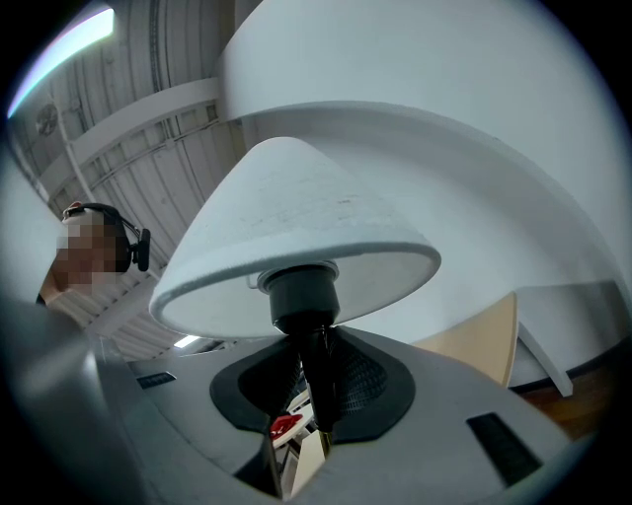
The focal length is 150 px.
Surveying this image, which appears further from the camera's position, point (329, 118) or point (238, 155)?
point (238, 155)

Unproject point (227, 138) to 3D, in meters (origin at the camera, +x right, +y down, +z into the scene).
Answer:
(-0.978, -1.290, 1.255)

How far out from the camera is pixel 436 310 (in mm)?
644

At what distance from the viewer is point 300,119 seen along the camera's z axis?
706mm

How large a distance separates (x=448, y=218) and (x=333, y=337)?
629mm

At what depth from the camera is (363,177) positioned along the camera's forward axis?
0.641 m

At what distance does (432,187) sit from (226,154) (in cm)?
194.1

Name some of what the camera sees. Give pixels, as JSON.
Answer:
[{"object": "shade", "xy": [295, 237]}]

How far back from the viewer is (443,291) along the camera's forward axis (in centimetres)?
57.3

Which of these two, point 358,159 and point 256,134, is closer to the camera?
point 358,159

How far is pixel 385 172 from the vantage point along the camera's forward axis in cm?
54.8

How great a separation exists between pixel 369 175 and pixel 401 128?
9.48 inches

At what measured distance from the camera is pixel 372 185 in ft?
2.069

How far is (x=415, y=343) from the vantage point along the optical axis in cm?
84.9

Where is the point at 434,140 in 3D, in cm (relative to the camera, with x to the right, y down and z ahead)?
(39.2, -37.9, 34.0)

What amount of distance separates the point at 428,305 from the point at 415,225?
46.0 cm

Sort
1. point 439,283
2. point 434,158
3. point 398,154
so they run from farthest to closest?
point 439,283, point 398,154, point 434,158

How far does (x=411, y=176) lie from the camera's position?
475 mm
